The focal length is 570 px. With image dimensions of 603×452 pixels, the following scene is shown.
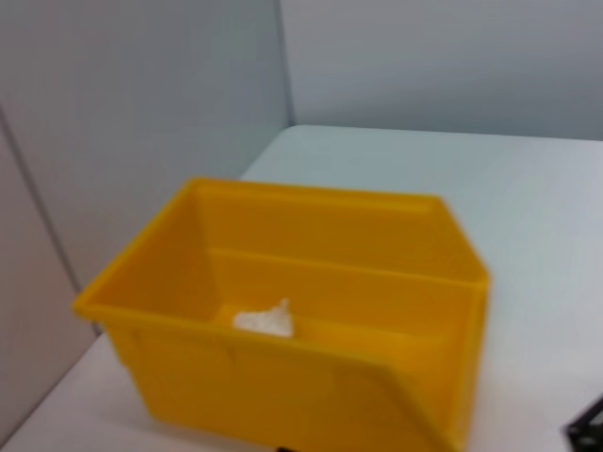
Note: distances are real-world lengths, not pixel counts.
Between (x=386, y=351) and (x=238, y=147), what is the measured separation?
0.313 m

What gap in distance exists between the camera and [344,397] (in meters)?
0.298

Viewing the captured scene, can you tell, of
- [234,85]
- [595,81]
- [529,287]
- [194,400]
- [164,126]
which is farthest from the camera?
[595,81]

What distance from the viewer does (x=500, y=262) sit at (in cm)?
48.5

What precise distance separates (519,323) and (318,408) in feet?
0.639

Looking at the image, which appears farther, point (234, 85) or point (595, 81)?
point (595, 81)

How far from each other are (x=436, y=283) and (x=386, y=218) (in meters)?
0.059

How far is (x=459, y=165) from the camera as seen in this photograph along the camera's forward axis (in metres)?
0.616

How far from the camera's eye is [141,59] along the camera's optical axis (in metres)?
0.477

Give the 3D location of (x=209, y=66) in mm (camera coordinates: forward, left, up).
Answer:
(569, 84, 161)

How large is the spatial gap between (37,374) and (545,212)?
0.447 metres

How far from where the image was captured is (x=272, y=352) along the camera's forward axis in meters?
0.293

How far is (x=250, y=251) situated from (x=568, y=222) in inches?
11.35

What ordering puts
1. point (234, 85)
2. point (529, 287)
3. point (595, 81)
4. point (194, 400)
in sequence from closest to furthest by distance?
point (194, 400)
point (529, 287)
point (234, 85)
point (595, 81)

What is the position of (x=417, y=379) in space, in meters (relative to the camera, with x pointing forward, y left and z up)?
(0.398, -0.085, -0.104)

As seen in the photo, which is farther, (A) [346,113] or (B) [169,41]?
(A) [346,113]

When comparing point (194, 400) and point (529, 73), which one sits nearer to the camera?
point (194, 400)

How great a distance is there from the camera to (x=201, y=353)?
1.041 feet

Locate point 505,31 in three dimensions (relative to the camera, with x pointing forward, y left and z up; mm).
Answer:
(676, -245, 231)

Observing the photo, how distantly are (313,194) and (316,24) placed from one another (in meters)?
0.380

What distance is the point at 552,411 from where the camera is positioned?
0.368 meters

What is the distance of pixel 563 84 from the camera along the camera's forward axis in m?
0.702

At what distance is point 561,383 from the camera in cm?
38.3
